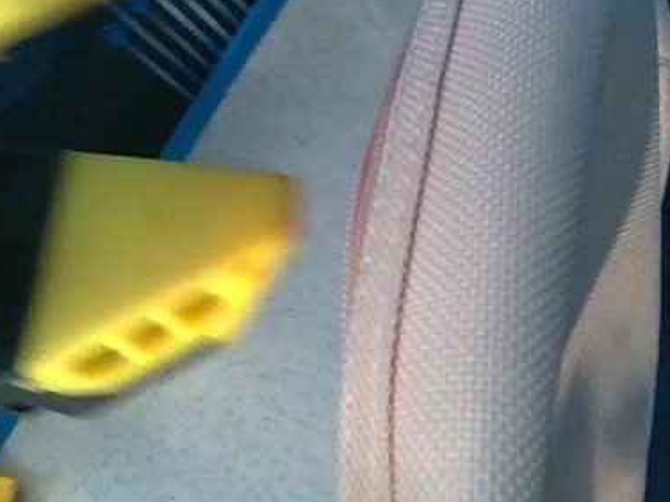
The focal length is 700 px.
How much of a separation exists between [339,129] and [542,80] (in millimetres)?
470

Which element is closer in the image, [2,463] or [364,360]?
[364,360]

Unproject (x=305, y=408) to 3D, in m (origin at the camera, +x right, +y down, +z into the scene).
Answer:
(-0.017, 0.093, 0.411)

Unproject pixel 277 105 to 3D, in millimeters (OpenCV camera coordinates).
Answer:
(-47, -122, 602)

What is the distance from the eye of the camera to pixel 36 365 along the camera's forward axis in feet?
0.483

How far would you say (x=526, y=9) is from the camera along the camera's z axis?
6.6 cm

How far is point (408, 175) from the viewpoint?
65 millimetres

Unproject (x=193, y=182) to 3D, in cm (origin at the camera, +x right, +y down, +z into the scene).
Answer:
(-3.1, -1.5, 15.9)

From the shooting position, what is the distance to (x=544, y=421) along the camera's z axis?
0.059 m

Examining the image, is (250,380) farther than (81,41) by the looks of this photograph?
No

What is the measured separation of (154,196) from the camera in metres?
0.160

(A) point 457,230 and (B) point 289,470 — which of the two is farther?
(B) point 289,470

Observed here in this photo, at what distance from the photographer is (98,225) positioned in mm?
161

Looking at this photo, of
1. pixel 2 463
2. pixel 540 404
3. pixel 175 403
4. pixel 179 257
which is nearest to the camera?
pixel 540 404

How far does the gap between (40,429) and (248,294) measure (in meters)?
0.501

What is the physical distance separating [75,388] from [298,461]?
0.851 feet

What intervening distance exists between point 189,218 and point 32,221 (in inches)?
1.58

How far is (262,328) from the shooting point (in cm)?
46.9

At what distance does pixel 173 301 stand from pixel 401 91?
0.092m

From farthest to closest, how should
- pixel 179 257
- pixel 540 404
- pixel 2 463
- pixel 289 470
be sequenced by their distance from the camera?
pixel 2 463 > pixel 289 470 > pixel 179 257 > pixel 540 404

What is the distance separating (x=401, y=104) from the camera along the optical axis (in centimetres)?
6.8

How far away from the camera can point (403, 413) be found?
5.9 centimetres
